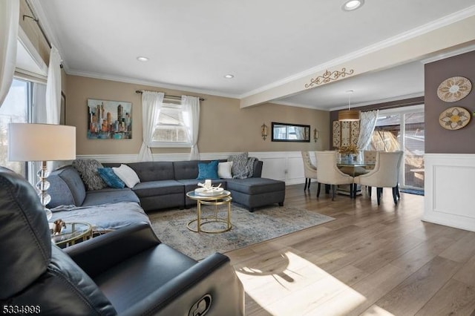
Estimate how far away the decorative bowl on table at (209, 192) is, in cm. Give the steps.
Edges: (194, 192), (224, 190)
Real size ≈ 38.7 cm
Apparent size = √((224 - 194)² + (192 - 190)²) = 30 px
Focal length ≈ 240 px
Distance from the camera = focal length · real size / apparent size = 240 · 38.7 / 30 = 309.6 cm
